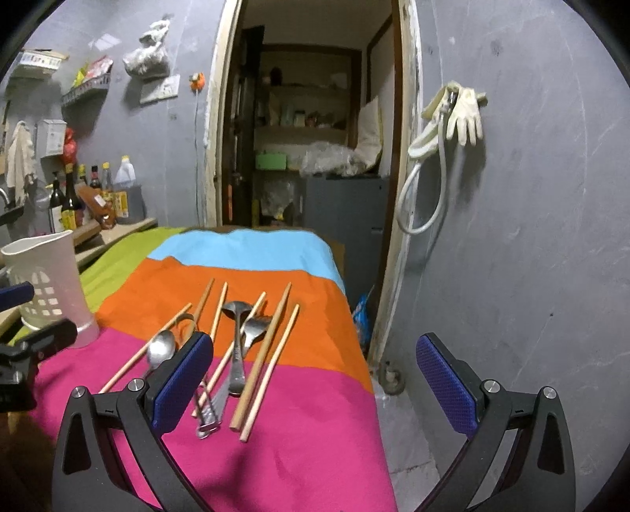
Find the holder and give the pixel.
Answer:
[51, 284]

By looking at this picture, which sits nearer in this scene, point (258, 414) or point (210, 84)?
point (258, 414)

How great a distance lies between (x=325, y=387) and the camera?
7.35 inches

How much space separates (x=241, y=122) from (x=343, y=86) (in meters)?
1.000

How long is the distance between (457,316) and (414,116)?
2.372ft

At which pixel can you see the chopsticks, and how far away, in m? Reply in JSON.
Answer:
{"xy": [268, 362], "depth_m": 0.211}

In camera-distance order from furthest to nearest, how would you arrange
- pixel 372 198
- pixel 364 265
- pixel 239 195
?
1. pixel 239 195
2. pixel 364 265
3. pixel 372 198

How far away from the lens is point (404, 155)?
0.792 m

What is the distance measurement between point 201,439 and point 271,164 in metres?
1.923

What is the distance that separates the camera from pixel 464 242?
25.94 inches

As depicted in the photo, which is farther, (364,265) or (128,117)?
(364,265)

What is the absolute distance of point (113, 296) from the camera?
0.905ft

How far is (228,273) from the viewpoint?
14.89 inches

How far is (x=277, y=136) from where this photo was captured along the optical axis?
186.1cm

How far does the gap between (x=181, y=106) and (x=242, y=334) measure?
0.834 meters

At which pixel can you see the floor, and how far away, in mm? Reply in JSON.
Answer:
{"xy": [410, 453], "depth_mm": 673}

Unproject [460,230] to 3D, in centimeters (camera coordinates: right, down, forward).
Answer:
(48.0, -10.6, 67.8)

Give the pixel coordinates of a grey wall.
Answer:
(532, 236)

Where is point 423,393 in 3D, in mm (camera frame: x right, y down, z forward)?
(458, 536, 817)

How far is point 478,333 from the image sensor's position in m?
0.561

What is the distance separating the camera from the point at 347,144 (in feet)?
6.231
